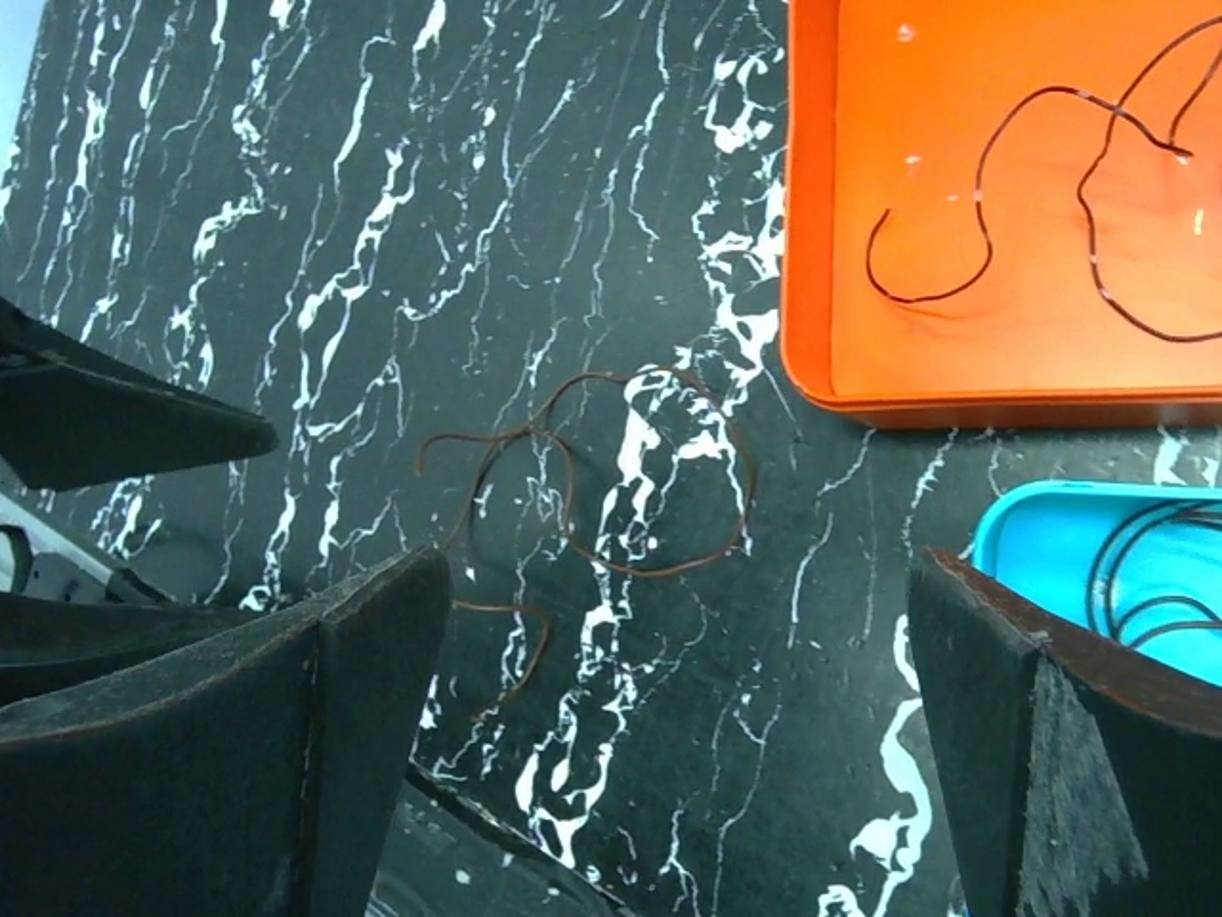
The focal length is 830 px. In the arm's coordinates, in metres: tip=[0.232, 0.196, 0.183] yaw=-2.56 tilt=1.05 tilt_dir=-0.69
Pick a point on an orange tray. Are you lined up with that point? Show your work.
Orange tray: pixel (802, 230)
Going straight down, the gripper lands at: (900, 559)
Gap right in the image ≈ -0.018 m
Gap up in the image ≈ 0.109 m
Image right, in the arm's axes = (cos(yaw), sin(yaw)) = (cos(-2.56), sin(-2.56)) = (-0.836, -0.549)
Image up, in the arm's axes = (-sin(yaw), cos(yaw)) = (0.549, -0.836)
Move = gap right × image right + gap up × image up = -0.018 × (-0.836, -0.549) + 0.109 × (0.549, -0.836) = (0.075, -0.081) m
New position = tip + move = (0.232, 0.196) + (0.075, -0.081) = (0.307, 0.115) m
Length of the move = √(0.075² + (-0.081)²) = 0.110 m
Lined up (within 0.02 m)? 0.110 ≥ 0.02, so no
